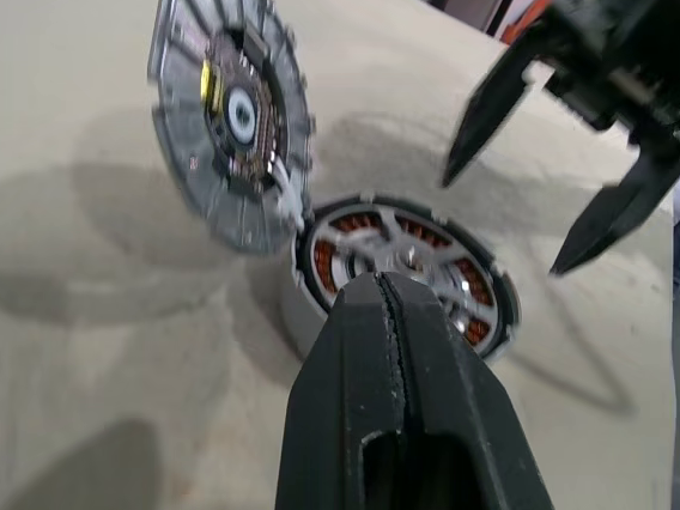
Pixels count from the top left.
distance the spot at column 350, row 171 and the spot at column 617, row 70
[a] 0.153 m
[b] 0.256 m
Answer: [a]
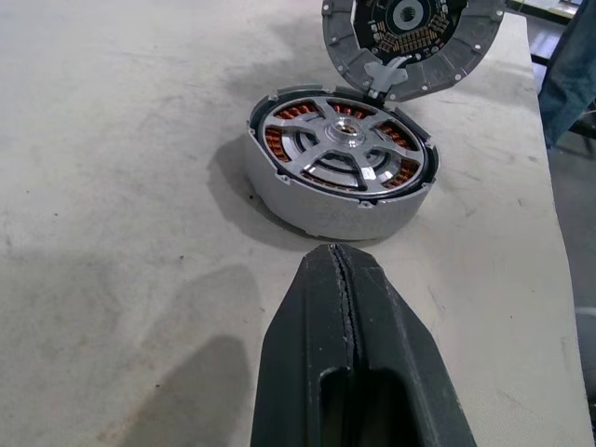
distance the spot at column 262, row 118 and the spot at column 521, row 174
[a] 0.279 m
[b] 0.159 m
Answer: [b]
